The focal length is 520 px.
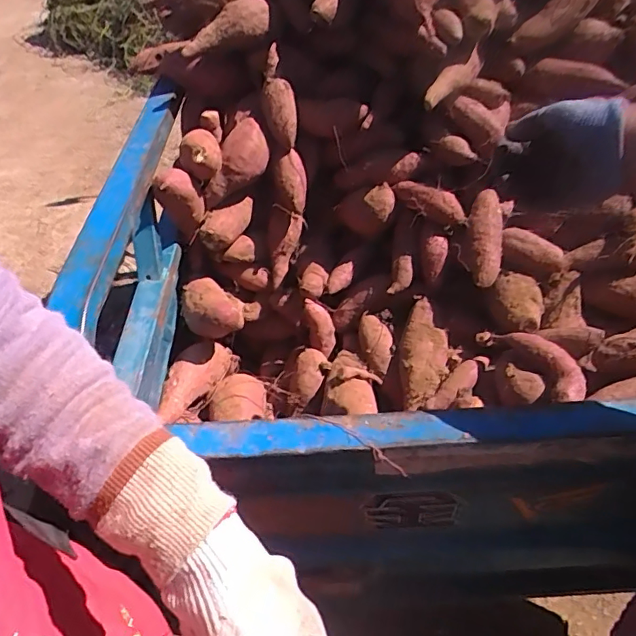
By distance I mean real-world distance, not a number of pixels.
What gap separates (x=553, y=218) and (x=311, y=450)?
44.2cm

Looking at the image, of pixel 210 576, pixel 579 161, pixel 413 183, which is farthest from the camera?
pixel 413 183

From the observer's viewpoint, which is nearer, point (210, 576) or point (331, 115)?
point (210, 576)

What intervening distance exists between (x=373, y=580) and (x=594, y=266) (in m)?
0.525

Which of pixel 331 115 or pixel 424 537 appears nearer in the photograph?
pixel 424 537

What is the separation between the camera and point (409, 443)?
1.550ft

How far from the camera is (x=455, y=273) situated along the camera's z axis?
0.677 metres

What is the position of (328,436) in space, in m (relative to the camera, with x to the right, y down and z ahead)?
(0.009, 0.110, 0.483)

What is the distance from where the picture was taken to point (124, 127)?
2.550 metres

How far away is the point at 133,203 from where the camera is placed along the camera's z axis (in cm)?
56.1

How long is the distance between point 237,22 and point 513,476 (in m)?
0.655

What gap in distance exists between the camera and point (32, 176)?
233.9 centimetres

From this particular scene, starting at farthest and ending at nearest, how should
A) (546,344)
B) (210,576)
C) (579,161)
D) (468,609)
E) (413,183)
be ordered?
1. (468,609)
2. (413,183)
3. (546,344)
4. (579,161)
5. (210,576)

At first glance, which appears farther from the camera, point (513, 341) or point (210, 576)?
point (513, 341)

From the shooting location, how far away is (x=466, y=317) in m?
0.694

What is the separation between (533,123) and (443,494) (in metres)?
0.377

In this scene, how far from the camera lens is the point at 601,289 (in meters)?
0.673

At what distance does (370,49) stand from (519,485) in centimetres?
56.8

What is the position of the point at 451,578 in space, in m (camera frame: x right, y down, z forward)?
(0.188, 0.366, 0.727)

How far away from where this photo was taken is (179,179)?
2.081 ft

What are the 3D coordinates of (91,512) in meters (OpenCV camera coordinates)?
(-0.130, 0.111, 0.296)

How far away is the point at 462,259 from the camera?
0.658 meters

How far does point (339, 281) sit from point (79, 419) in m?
0.485
